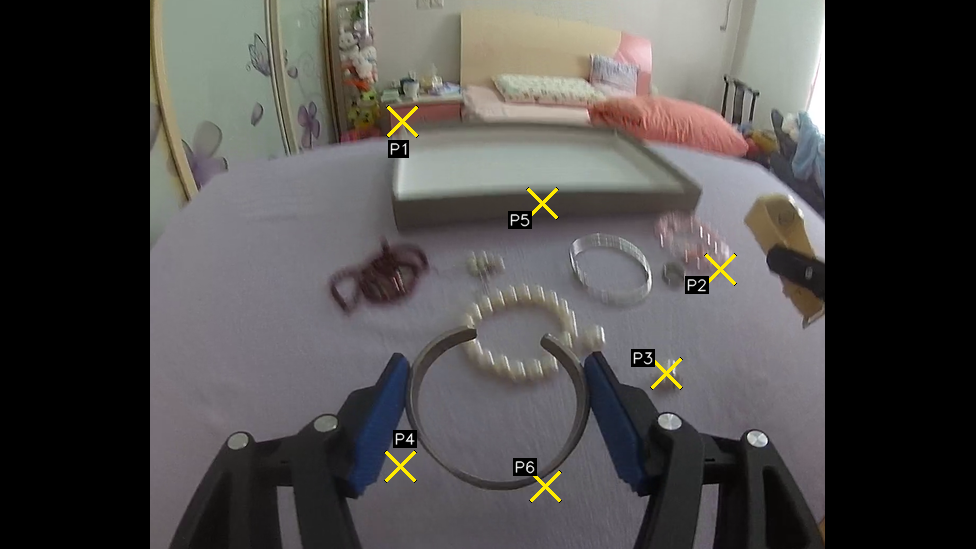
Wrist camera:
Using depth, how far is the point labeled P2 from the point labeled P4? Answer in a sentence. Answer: The distance is about 30.9 cm.
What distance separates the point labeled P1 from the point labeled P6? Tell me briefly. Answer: 203.6 cm
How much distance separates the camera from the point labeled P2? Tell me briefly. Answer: About 25.5 cm from the camera.
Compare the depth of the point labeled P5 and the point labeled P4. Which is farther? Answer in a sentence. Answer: The point labeled P5 is deeper.
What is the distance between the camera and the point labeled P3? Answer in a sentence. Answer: It's roughly 17.0 cm from the lens.
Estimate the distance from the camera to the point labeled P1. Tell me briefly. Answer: Estimated at 179.3 cm.
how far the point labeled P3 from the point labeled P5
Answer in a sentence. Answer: My estimate is 17.4 cm.
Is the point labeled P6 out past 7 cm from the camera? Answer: yep
